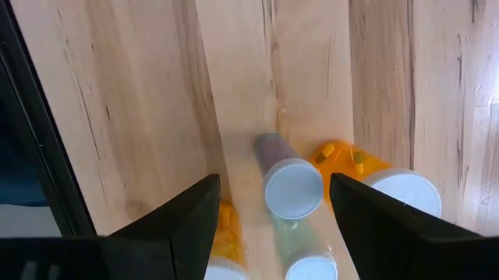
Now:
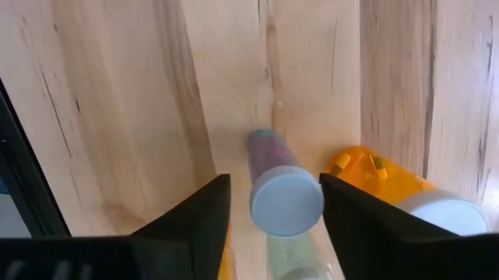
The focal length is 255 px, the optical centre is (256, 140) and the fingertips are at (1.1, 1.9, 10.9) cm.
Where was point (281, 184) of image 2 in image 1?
[287, 173]
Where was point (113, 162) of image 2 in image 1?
[136, 163]
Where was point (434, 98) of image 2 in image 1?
[416, 104]
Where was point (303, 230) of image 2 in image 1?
[307, 211]
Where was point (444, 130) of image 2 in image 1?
[426, 132]
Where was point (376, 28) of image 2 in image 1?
[364, 45]
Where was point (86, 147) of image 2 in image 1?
[113, 148]
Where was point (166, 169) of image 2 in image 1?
[182, 168]
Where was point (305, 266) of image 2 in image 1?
[309, 246]
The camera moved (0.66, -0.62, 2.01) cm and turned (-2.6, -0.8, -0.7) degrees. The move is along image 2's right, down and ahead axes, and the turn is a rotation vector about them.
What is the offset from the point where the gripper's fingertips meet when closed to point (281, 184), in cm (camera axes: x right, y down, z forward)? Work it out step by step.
In image 1: (287, 173)
Lens distortion: small
Corrected for the turn = (287, 173) rotated by (2.6, 0.8, 0.7) degrees = (290, 162)
Disparity in y = 162 - 184 = -22 px
Pixels from centre = 162 - 140 = 22 px
Depth = (focal length * move down - pixels from centre * move ahead) / disparity = (255 * (-0.62) - 22 * 2.01) / (-22) = (-158.1 - 44.22) / (-22) = -202.32 / (-22) = 9.2 cm
Right of the camera = (x - centre x) * depth / focal length = (281 - 256) * 9.2 / 255 = 0.9 cm
Down from the camera = (y - centre y) * depth / focal length = (184 - 140) * 9.2 / 255 = 1.6 cm
Offset = (right, down, depth) - fingertips = (0.9, 1.6, 9.2) - (1.1, 1.9, 10.9) = (-0.2, -0.3, -1.7) cm
Between the fingers? yes
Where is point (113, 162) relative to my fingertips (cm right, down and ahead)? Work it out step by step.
In image 1: (136, 163)
Lens distortion: small
Corrected for the turn = (136, 163) rotated by (2.6, 0.8, 0.7) degrees = (140, 150)
Disparity in x = 140 - 113 = 27 px
Pixels from centre = 140 - 256 = -116 px
Depth = (focal length * move right - pixels from centre * move ahead) / disparity = (255 * 0.66 - (-116) * 2.01) / 27 = (168.3 - (-233.16)) / 27 = 401.46 / 27 = 14.9 cm
Right of the camera = (x - centre x) * depth / focal length = (113 - 256) * 14.9 / 255 = -8.4 cm
Down from the camera = (y - centre y) * depth / focal length = (162 - 140) * 14.9 / 255 = 1.3 cm
Offset = (right, down, depth) - fingertips = (-8.4, 1.3, 14.9) - (1.1, 1.9, 10.9) = (-9.5, -0.6, 4.0) cm
Between the fingers? no
